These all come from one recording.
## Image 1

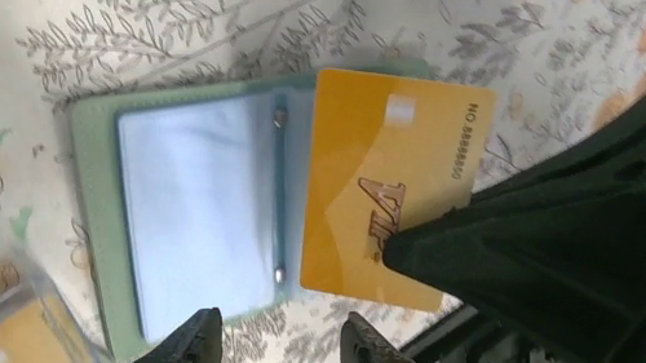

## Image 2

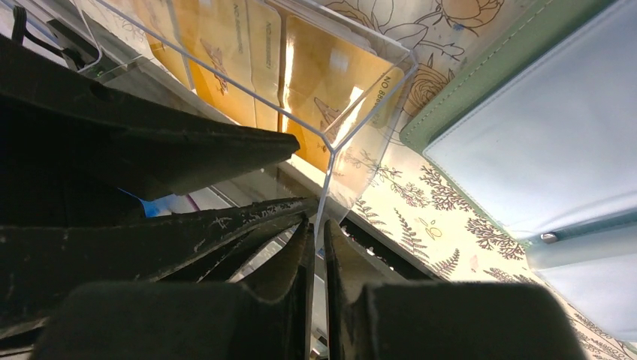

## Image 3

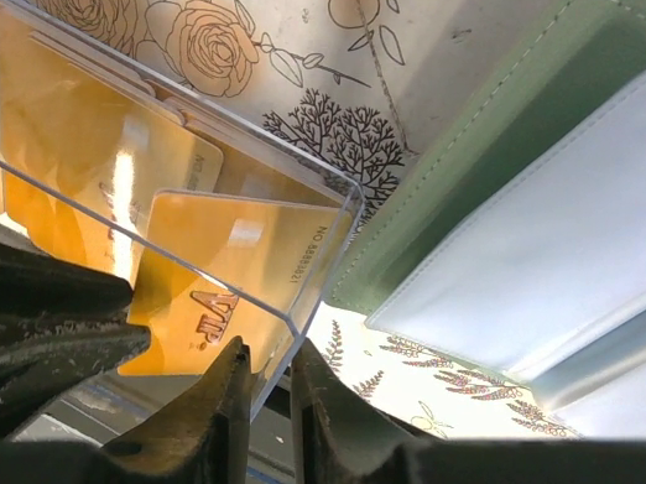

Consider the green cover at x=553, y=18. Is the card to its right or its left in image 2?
Left
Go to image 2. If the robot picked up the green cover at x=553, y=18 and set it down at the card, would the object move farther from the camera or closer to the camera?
Farther
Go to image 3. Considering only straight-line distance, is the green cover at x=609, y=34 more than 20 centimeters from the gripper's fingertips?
No
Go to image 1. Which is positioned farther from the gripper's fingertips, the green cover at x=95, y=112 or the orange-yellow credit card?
The green cover
